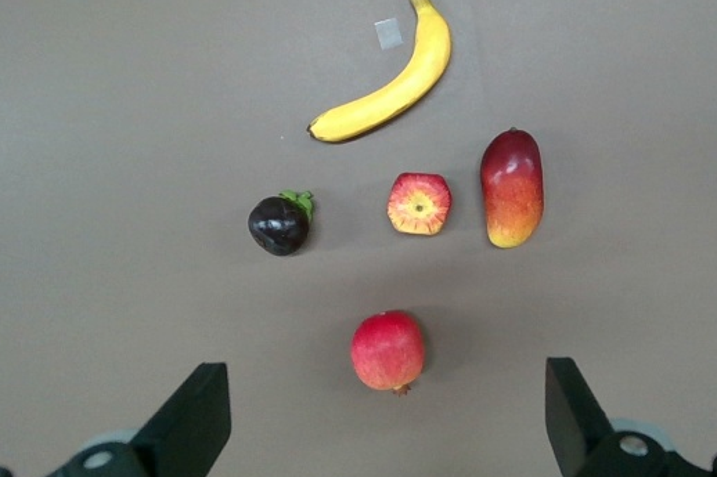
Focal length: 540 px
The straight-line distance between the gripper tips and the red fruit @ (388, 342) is 38.6 cm.
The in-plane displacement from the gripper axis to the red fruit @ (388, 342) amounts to 2.7 cm left and 14.2 cm down.
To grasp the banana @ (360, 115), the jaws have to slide left.
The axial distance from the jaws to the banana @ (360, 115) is 40.0 cm.
